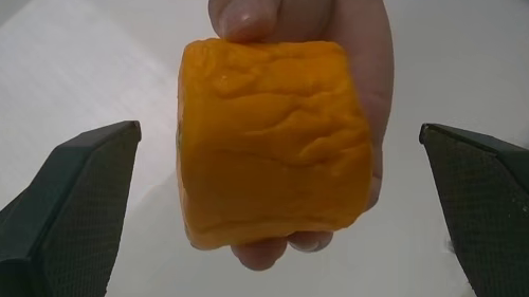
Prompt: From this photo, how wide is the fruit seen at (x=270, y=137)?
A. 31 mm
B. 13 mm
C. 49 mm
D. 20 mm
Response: C.

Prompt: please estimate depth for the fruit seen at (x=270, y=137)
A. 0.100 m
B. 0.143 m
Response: A.

